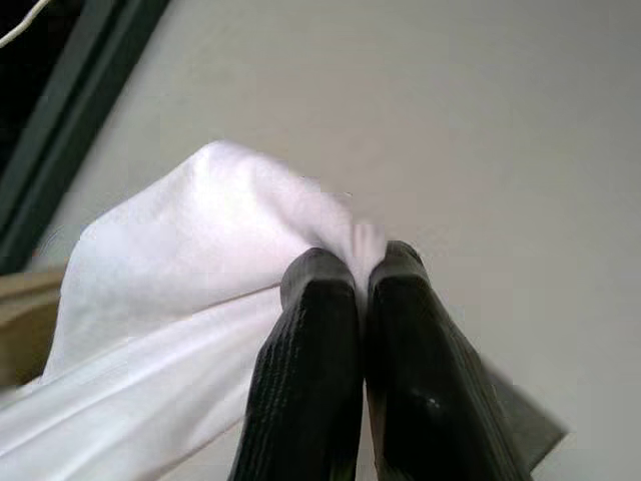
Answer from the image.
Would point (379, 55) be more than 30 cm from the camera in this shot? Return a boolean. True
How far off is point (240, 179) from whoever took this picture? 10.7 cm.
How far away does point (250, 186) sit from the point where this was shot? 10.6 cm.
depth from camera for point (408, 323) 6.4 cm.
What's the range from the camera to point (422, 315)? 6.5 cm.
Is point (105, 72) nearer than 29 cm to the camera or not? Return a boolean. False
